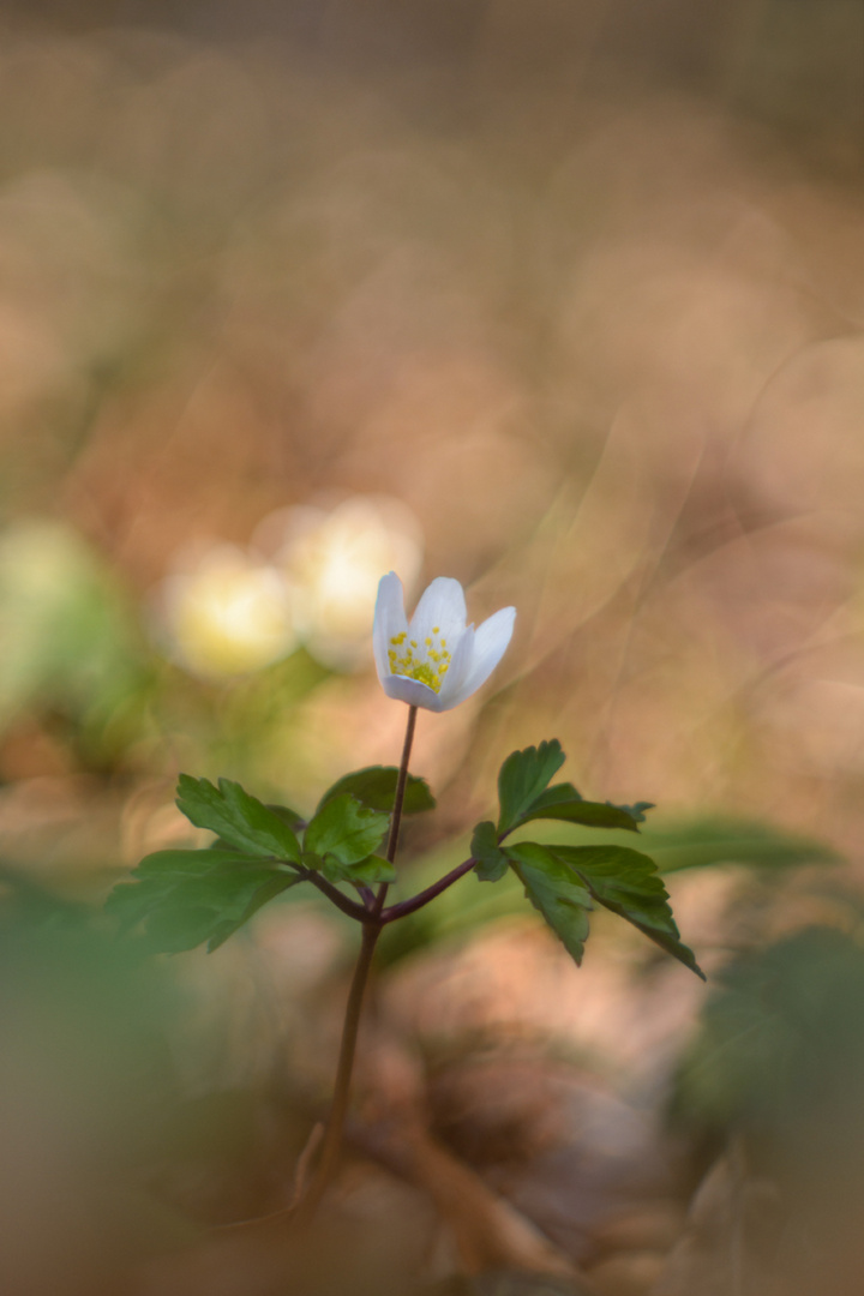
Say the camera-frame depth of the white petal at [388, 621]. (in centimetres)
14.9
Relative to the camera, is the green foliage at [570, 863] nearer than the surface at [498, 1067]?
Yep
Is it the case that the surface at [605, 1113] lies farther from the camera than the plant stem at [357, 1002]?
Yep
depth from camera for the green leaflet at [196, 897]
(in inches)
5.3
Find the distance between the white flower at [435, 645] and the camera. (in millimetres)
163
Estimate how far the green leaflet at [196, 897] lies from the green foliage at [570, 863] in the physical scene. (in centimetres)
5.1
